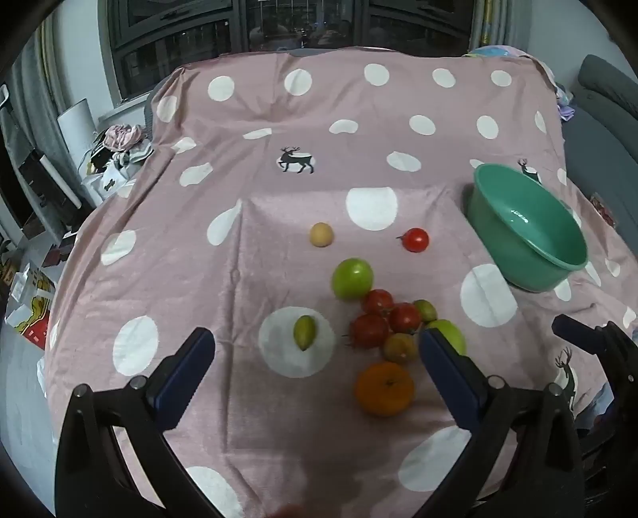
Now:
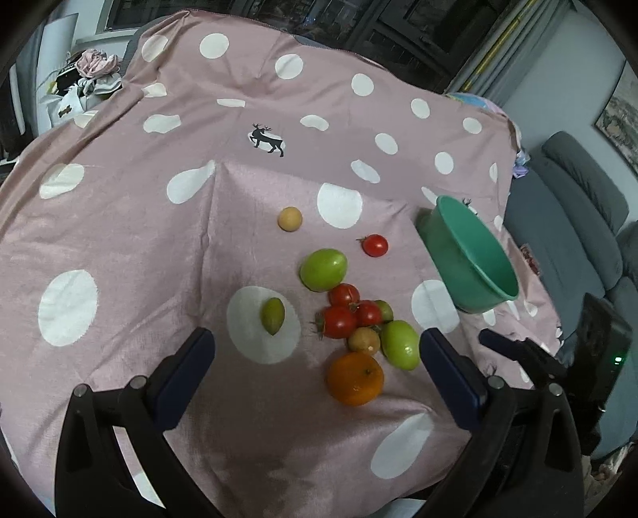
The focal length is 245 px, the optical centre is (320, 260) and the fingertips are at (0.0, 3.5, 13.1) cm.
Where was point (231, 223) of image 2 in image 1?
[261, 253]
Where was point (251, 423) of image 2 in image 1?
[280, 437]
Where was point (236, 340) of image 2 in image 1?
[268, 359]
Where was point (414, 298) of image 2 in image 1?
[463, 289]
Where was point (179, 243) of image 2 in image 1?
[217, 280]
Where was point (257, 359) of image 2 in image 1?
[290, 374]
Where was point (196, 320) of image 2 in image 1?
[227, 345]
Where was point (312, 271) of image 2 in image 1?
[338, 284]
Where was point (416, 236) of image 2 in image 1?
[461, 218]
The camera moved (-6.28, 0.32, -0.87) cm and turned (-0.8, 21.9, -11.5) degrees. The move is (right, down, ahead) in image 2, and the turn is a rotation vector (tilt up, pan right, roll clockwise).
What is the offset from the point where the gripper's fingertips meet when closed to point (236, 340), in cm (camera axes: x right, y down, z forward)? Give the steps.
In image 1: (268, 359)
Lens distortion: small
Corrected for the turn = (268, 359) rotated by (0.8, -21.9, 11.5) degrees = (133, 349)
Shift in x = 133 - 236 = -103 px
Pixels from centre = 133 - 320 = -187 px
Depth = (focal length * move right - pixels from centre * move ahead) / shift = (245 * (-6.28) - (-187) * (-0.87)) / (-103) = (-1538.6 - 162.69) / (-103) = -1701.29 / (-103) = 16.5 cm
Right of the camera: about -6.1 cm
Down from the camera: about 5.8 cm
From the fingertips = (right, down, depth) - fingertips = (-6.1, 5.8, 16.5) - (0.0, 3.5, 13.1) = (-6.1, 2.3, 3.4) cm
If I closed now, would that point be between the fingertips? no
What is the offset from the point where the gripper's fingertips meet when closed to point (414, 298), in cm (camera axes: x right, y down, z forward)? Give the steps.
In image 1: (463, 289)
Lens distortion: too large to triangulate
Estimated depth: about 27.2 cm
Right of the camera: about 11.1 cm
Down from the camera: about 4.5 cm
From the fingertips = (right, down, depth) - fingertips = (11.1, 4.5, 27.2) - (0.0, 3.5, 13.1) = (11.1, 1.0, 14.1) cm
If I closed now, would that point be between the fingertips? no
